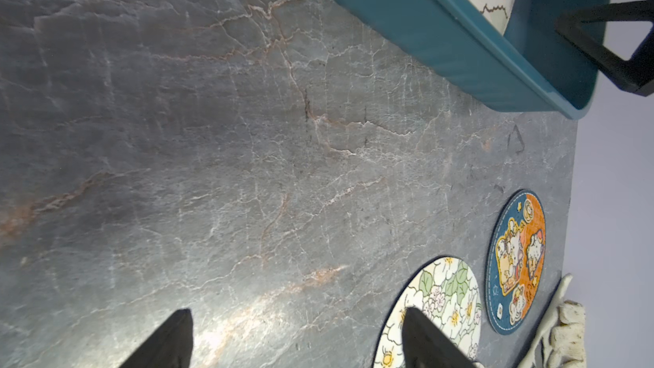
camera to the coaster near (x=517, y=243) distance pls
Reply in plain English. Estimated at 34.1 cm.
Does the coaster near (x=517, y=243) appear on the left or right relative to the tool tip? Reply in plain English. Confirmed: right.
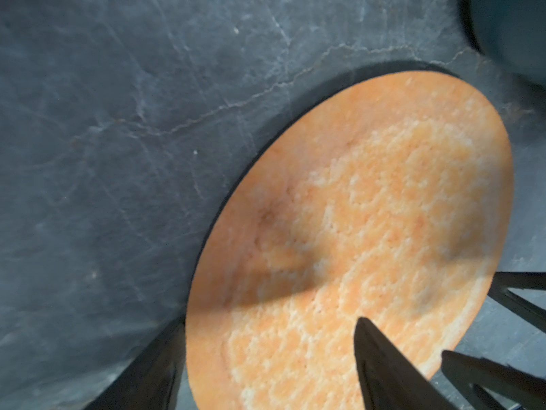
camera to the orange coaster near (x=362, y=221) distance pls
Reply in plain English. Estimated at 10.6 cm.
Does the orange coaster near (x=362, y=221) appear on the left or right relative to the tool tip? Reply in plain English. Confirmed: right.
